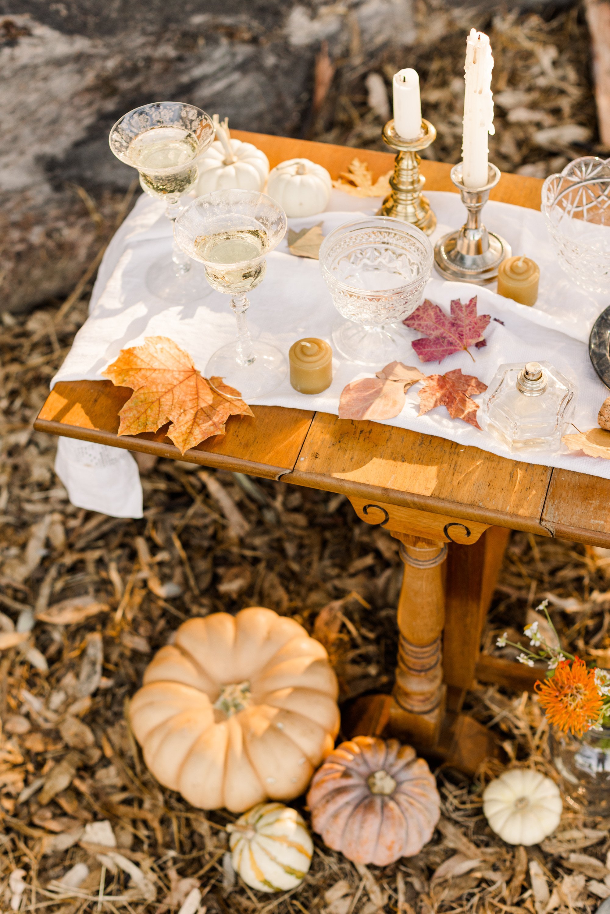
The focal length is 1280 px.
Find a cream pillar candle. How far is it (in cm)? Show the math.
Pixel: (476, 111)
Edges: (473, 189), (480, 32)
Apparent size = √((480 - 473)² + (189 - 32)²) = 157 px
True size ≈ 10.8 cm
Distance from the camera = focal length × true size / apparent size = 1280 × 10.8 / 157 = 88.1 cm
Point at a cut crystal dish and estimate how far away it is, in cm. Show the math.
Pixel: (375, 285)
Edges: (366, 364), (380, 217)
Apparent size = √((380 - 366)² + (364 - 217)²) = 148 px
True size ≈ 10.6 cm
Distance from the camera = focal length × true size / apparent size = 1280 × 10.6 / 148 = 91.7 cm
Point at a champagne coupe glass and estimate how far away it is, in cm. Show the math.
Pixel: (236, 274)
Edges: (225, 190), (252, 398)
Apparent size = √((252 - 225)² + (398 - 190)²) = 210 px
True size ≈ 15.1 cm
Distance from the camera = focal length × true size / apparent size = 1280 × 15.1 / 210 = 92.0 cm
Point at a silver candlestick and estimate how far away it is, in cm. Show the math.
Pixel: (472, 238)
Edges: (468, 281), (488, 164)
Apparent size = √((488 - 468)² + (281 - 164)²) = 119 px
True size ≈ 8.8 cm
Distance from the camera = focal length × true size / apparent size = 1280 × 8.8 / 119 = 94.7 cm
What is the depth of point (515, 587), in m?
1.25
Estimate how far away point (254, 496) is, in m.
1.35
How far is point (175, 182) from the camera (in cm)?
95.2
